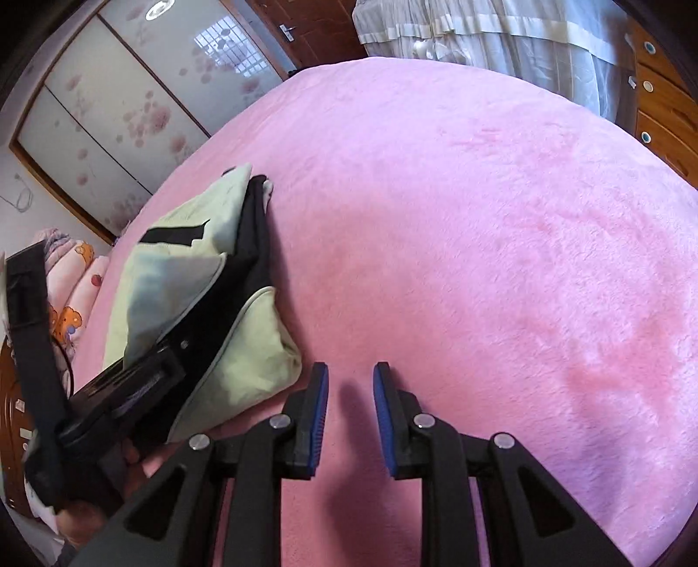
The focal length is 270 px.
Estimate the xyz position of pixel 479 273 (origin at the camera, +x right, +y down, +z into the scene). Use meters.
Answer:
(0.064, -0.013, 0.119)

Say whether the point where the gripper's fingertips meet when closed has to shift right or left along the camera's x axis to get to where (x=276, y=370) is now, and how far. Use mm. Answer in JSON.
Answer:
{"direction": "left", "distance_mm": 40}

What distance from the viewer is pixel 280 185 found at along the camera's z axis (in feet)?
0.820

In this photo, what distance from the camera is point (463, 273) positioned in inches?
4.84

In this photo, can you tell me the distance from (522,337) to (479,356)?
0.021 meters

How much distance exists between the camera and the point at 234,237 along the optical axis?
213mm

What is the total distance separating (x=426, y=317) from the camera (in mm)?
122

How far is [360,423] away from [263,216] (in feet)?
0.602

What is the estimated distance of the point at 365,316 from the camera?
0.138 m

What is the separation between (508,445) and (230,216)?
25.5 centimetres

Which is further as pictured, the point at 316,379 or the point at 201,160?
the point at 201,160

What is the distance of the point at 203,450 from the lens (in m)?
0.061

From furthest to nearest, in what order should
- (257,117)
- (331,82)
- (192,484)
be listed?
(257,117) → (331,82) → (192,484)

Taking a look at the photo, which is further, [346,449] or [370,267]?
[370,267]

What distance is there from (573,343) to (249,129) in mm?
756

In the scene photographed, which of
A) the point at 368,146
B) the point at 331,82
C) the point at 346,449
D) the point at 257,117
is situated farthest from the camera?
the point at 257,117

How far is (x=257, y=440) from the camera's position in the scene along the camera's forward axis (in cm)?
6.8

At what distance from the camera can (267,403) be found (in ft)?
0.472

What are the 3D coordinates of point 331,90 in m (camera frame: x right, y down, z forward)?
(-0.034, -0.398, 0.389)

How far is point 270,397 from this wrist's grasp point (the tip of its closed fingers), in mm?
54

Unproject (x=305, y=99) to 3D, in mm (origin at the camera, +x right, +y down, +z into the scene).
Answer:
(-94, -428, 442)

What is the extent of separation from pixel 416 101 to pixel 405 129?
0.074 m

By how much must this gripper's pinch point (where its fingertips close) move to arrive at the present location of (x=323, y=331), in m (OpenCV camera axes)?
(-0.016, -0.020, 0.017)

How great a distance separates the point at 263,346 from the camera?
143 mm

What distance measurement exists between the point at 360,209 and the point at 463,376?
5.01 inches

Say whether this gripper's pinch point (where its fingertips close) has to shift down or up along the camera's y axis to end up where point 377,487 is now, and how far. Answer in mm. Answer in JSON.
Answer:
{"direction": "down", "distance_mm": 50}

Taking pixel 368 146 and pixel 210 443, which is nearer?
pixel 210 443
